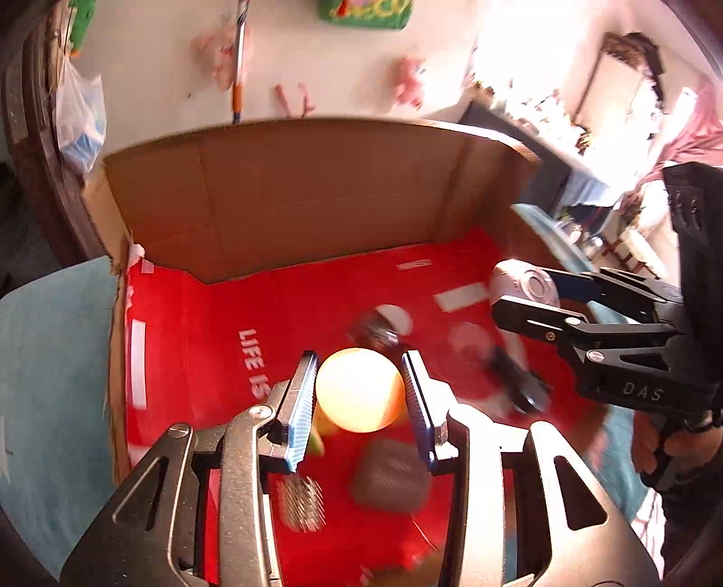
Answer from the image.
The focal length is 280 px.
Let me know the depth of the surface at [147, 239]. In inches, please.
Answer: 6.3 in
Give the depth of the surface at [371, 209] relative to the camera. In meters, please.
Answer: 0.233 m
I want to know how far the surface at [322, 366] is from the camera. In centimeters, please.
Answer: 10.8 cm
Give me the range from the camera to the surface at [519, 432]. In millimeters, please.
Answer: 69 mm
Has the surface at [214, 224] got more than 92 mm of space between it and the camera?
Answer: Yes
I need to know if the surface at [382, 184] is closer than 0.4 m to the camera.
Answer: Yes
